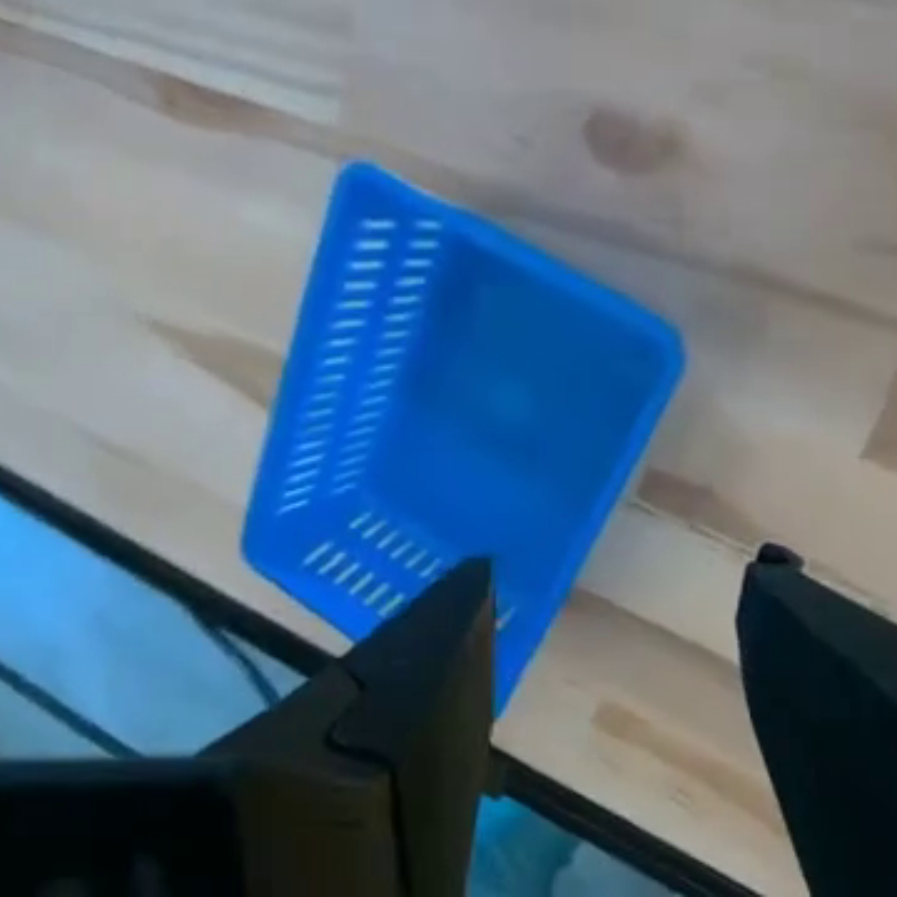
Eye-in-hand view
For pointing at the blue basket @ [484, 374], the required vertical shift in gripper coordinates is down.
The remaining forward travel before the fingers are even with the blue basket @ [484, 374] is 19 centimeters.
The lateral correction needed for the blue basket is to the left.
